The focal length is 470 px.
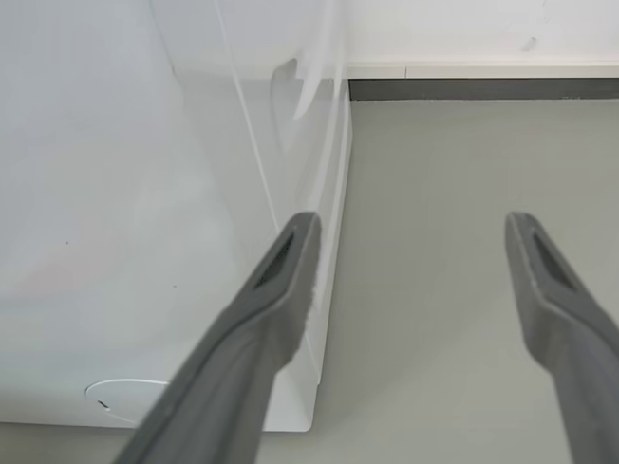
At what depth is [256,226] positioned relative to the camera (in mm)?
277

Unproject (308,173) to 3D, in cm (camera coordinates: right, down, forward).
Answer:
(-0.1, -5.3, 42.1)

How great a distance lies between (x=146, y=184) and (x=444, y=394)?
37.4 centimetres

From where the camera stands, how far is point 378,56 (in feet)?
2.589

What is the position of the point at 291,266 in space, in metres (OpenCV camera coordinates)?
(-0.003, 0.007, 0.096)

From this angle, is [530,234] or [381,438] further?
[381,438]

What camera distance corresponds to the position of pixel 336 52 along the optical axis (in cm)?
60.9

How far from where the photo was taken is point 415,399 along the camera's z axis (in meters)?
0.475

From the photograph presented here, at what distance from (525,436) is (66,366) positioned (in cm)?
39.2

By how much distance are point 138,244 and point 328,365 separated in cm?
31.5

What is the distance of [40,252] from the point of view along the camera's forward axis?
271 millimetres

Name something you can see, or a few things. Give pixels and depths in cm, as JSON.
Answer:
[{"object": "dark skirting", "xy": [540, 88], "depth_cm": 76.0}]

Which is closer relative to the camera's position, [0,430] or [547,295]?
[547,295]

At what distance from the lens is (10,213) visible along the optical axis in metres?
0.248

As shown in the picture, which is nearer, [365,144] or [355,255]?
[355,255]

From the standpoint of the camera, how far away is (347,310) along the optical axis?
1.841 ft

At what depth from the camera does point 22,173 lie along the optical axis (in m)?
0.226

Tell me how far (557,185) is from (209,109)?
59.2 cm
